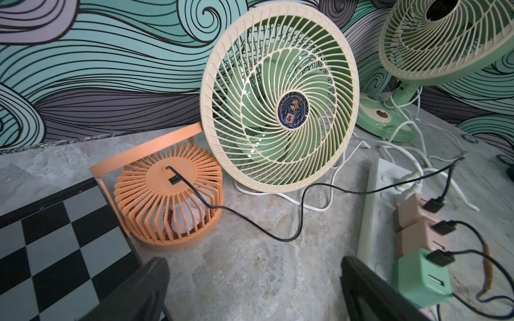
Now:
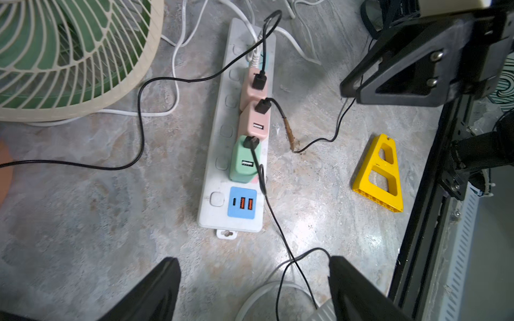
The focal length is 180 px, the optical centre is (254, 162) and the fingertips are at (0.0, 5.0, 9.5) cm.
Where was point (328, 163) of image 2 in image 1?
out of view
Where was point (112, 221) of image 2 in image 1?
[267, 285]
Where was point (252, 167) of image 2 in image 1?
[443, 287]
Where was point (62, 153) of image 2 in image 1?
[247, 214]
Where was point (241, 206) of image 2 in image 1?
out of view
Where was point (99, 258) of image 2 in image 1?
[250, 318]
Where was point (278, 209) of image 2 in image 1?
out of view
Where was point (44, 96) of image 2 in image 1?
[260, 173]
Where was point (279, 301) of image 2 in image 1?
out of view
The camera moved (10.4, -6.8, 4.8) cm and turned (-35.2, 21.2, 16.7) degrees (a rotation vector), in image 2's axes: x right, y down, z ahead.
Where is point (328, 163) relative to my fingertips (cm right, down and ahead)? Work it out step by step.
In image 1: out of view, so can't triangulate
Depth ≈ 30.4 cm
Right of the camera = (x − centre x) × depth / focal length = (328 − 254) × 30.4 / 180 = 12.5 cm
Down from the camera = (y − centre y) × depth / focal length = (163 − 162) × 30.4 / 180 = 0.2 cm
Offset = (right, down, depth) − fingertips = (12.5, 0.2, 30.4) − (0.0, 5.0, 9.5) = (12.5, -4.8, 20.9) cm
Between the fingers? no
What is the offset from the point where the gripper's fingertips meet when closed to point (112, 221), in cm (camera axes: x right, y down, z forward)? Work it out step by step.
In image 1: (267, 285)
Lens distortion: small
Corrected for the turn = (267, 285) rotated by (35.2, -21.2, -16.7) degrees = (216, 162)
Disparity in x = 216 − 112 = 104 px
Pixels from centre = 216 − 254 = -38 px
Depth = (focal length × move right − pixels from centre × move ahead) / disparity = (180 × 10.4 − (-38) × 4.8) / 104 = (1872 − (-182.4)) / 104 = 2054.4 / 104 = 19.8 cm
Right of the camera ≈ -15.7 cm
Down from the camera ≈ 6.1 cm
Offset = (right, down, depth) − fingertips = (-15.7, 6.1, 19.8) − (0.0, 5.0, 9.5) = (-15.7, 1.1, 10.3) cm
Between the fingers? no
